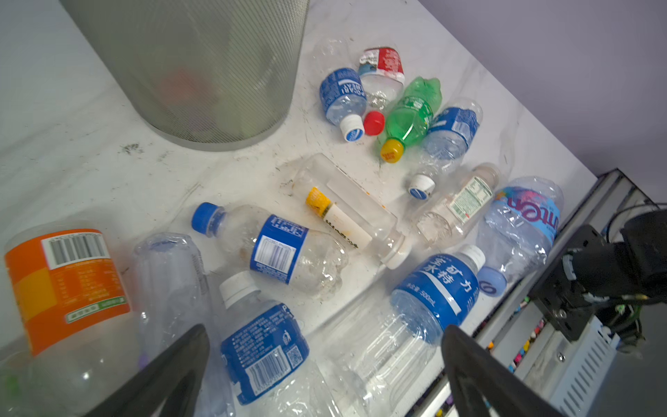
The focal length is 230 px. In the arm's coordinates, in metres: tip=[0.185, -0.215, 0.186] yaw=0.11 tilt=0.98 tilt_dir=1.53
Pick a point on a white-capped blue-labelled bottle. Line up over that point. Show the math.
White-capped blue-labelled bottle: pixel (262, 347)
Spot straight below the gripper: (298, 339)
Offset right in the image ≈ -0.028 m
Offset up in the image ≈ -0.005 m
Image right, in the arm's axes = (cos(yaw), sin(yaw)) = (cos(0.11), sin(0.11)) = (0.994, 0.110)
Image up, in the arm's axes = (-sin(yaw), cos(yaw)) = (-0.110, 0.994)
Move = offset right × image right + offset up × image up = -0.028 × (0.994, 0.110) + (-0.005) × (-0.110, 0.994) = (-0.027, -0.008) m
New position = tip + move = (0.185, -0.215) + (-0.027, -0.008) = (0.158, -0.223) m
Length of the move = √((-0.027)² + (-0.008)²) = 0.028 m
Lined up to begin with (within 0.02 m)? 0.028 ≥ 0.02, so no
